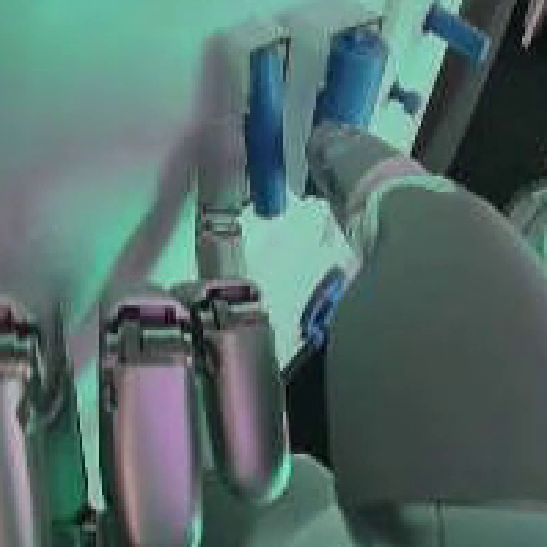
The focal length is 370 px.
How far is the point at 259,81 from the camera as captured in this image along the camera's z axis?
0.110m

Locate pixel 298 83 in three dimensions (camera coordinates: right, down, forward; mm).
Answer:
(9, -55, 127)

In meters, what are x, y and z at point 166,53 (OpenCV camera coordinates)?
(-0.031, -0.050, 0.095)

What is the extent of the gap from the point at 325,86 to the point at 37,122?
3.87 inches

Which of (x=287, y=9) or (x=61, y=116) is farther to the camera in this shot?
(x=287, y=9)

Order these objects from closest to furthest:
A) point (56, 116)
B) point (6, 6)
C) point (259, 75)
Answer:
point (6, 6)
point (56, 116)
point (259, 75)

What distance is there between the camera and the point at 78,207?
99 millimetres

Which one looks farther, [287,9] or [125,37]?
[287,9]

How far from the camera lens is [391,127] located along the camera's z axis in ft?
0.848

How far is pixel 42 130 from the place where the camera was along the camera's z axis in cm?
7.8

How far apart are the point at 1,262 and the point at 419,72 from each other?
27.1cm

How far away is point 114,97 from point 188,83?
0.025m

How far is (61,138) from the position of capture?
0.084 m

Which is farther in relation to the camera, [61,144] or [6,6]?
[61,144]

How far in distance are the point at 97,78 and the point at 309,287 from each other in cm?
25.2

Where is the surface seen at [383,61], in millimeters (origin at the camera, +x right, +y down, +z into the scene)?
(42, -64, 128)

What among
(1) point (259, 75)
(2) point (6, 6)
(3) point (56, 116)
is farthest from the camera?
(1) point (259, 75)

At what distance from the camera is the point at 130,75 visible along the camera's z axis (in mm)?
90

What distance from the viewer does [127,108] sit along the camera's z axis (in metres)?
0.095

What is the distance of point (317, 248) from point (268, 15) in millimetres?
179

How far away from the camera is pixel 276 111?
0.118m

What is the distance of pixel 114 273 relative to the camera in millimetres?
124

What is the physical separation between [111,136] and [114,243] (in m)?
0.032
